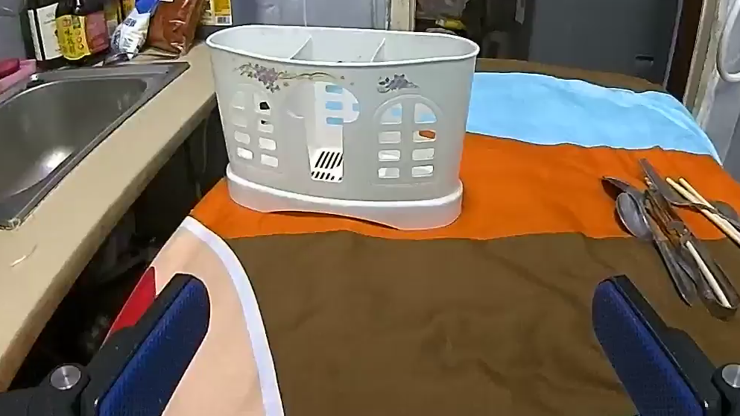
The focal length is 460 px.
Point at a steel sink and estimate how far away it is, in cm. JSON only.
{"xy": [29, 135], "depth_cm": 59.9}
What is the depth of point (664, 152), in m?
0.45
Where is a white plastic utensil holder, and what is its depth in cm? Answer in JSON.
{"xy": [345, 125], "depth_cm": 29.1}
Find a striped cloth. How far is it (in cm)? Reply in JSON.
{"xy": [446, 337], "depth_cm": 24.1}
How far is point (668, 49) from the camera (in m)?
1.26
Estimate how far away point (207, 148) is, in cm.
55.0
